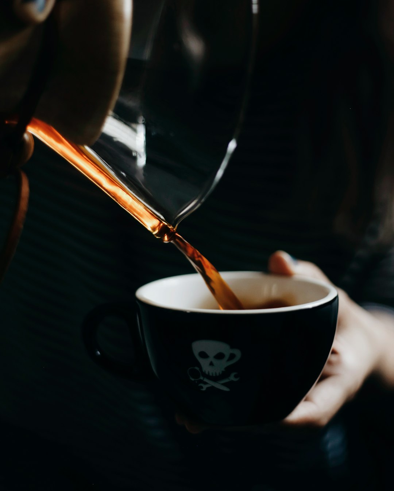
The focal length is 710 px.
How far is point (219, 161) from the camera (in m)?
0.35
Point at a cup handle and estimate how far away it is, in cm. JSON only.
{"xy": [106, 361], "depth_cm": 38.0}
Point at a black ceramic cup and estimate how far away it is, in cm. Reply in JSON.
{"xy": [228, 344], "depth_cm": 32.6}
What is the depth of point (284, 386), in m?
0.34
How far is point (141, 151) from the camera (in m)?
0.33
